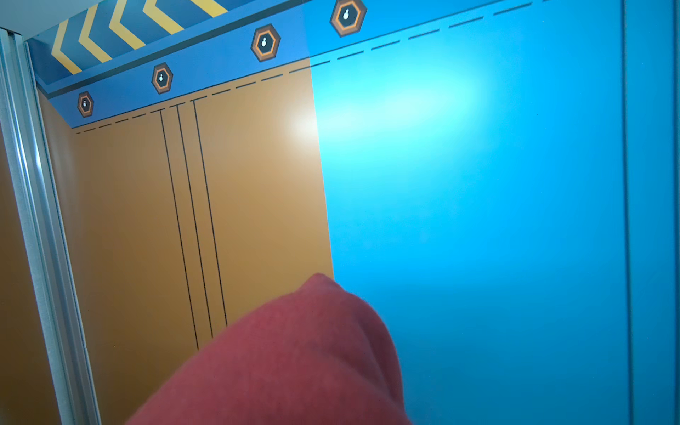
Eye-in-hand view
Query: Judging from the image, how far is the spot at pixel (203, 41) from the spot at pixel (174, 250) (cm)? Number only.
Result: 32.9
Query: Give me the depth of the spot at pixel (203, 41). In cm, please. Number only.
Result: 36.5
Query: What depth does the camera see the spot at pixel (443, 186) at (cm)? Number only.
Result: 28.9
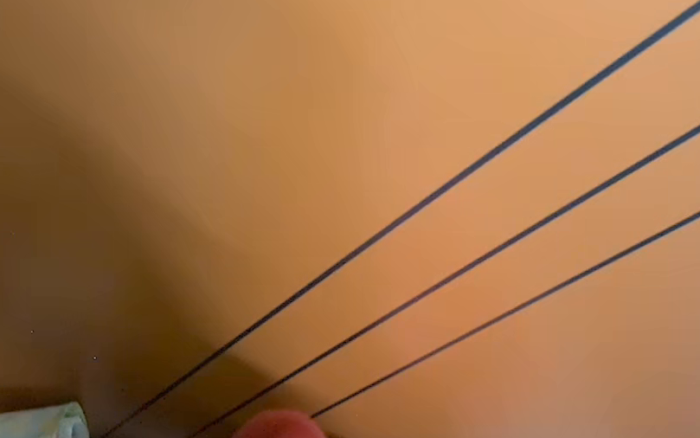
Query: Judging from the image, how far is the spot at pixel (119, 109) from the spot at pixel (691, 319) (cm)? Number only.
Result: 23.7
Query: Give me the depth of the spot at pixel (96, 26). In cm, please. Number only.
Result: 15.4
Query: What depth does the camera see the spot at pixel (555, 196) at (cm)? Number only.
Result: 20.0
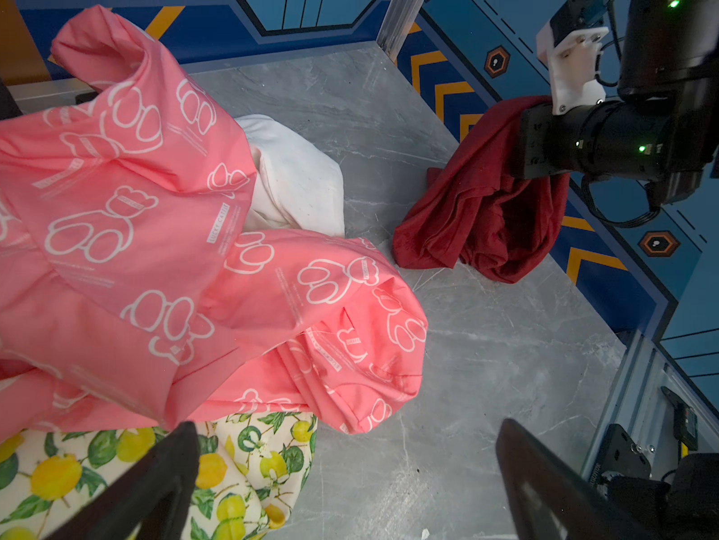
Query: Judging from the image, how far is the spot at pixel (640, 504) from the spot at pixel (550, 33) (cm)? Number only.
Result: 47.3
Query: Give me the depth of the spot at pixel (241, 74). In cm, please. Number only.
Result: 43.9
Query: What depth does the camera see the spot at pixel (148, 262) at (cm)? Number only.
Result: 18.0
